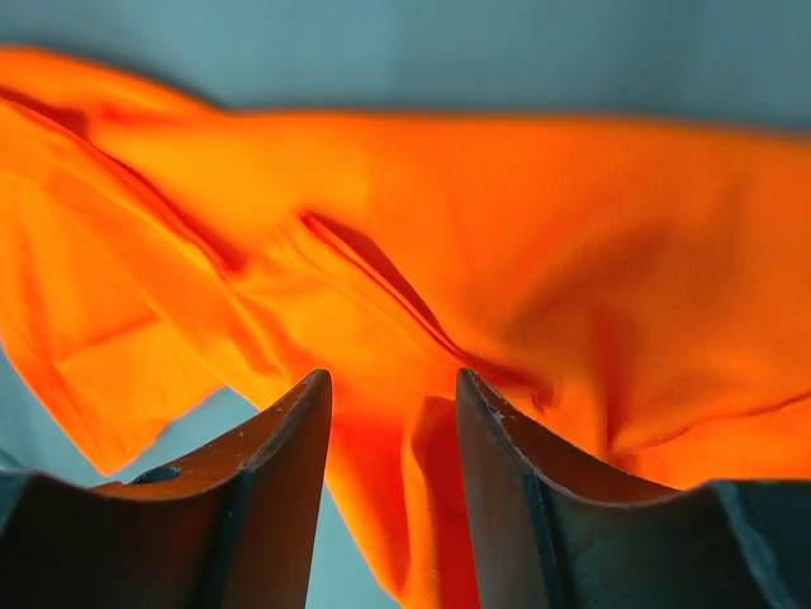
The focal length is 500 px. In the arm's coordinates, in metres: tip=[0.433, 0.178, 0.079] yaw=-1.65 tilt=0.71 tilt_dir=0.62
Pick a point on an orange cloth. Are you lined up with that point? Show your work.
Orange cloth: at (615, 267)
Spot straight below the gripper: (446, 331)
Offset right in the picture ≈ 0.054 m
Offset up in the picture ≈ 0.031 m
Picture right, in the arm's axes = (cos(yaw), sin(yaw)) = (cos(-1.65), sin(-1.65)) = (-0.079, -0.997)
Picture up, in the arm's axes = (-sin(yaw), cos(yaw)) = (0.997, -0.079)
Move = offset right × picture right + offset up × picture up = 0.054 × (-0.079, -0.997) + 0.031 × (0.997, -0.079) = (0.027, -0.056) m
Target = tip + move = (0.433, 0.178) + (0.027, -0.056) = (0.460, 0.122) m
Length of the move = √(0.027² + (-0.056)²) = 0.062 m
Lined up (within 0.02 m)? 0.062 ≥ 0.02, so no
